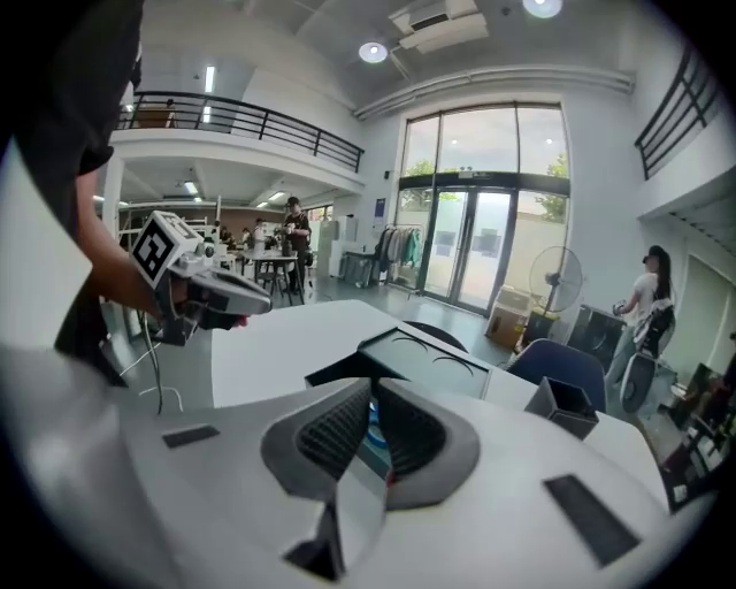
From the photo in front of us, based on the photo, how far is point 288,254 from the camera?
209.8 cm

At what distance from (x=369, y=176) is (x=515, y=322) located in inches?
182.09

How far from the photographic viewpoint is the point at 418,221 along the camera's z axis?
3.779 metres

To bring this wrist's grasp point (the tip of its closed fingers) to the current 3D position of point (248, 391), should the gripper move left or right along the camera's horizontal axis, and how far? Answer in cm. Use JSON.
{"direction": "left", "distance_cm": 23.1}

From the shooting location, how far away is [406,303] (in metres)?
3.420

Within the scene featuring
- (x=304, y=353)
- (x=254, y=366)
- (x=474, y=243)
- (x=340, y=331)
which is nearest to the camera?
(x=254, y=366)

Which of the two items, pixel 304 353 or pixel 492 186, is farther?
pixel 492 186

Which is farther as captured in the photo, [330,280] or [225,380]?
[330,280]

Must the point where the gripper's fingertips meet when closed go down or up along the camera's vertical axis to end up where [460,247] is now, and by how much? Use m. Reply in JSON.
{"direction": "up", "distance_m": 0.972}

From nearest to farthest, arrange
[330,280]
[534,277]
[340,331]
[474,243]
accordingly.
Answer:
1. [340,331]
2. [534,277]
3. [474,243]
4. [330,280]

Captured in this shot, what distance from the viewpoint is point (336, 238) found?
4.924 m

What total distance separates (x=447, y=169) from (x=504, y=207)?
4.809ft

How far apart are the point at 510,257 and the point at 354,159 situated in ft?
15.125

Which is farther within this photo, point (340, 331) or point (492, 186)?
point (492, 186)

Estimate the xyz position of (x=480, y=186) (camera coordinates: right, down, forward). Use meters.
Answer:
(2.038, -2.075, 2.775)

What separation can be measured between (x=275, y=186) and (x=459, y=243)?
16.442 ft

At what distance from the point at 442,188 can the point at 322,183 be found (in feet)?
9.075

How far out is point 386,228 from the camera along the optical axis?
157.31 inches

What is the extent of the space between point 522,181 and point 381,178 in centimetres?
313.2

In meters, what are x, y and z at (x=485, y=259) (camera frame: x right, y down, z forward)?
(2.121, -0.649, 2.985)

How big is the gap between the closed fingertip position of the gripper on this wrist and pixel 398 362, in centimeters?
23.3

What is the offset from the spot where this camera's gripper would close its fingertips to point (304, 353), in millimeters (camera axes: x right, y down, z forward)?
(-174, 101, 300)

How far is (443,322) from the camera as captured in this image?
8.875ft

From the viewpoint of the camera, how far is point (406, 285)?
416.0cm

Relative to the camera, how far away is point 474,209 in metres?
2.959

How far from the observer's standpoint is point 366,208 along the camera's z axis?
4.337m

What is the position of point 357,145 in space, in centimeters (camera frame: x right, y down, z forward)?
(-53.4, -424.0, 408.2)
